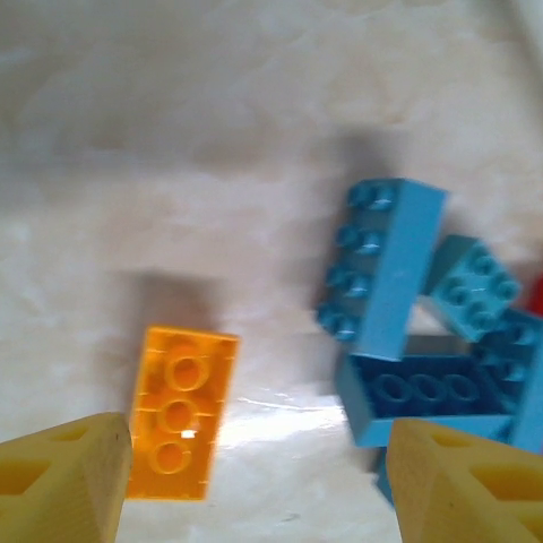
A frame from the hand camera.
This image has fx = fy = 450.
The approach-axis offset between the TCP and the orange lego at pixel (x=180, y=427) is 4.6 centimeters.
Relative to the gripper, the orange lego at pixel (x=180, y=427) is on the left.
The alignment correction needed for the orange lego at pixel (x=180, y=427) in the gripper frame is 2.8 centimeters to the left and 4.3 centimeters down.
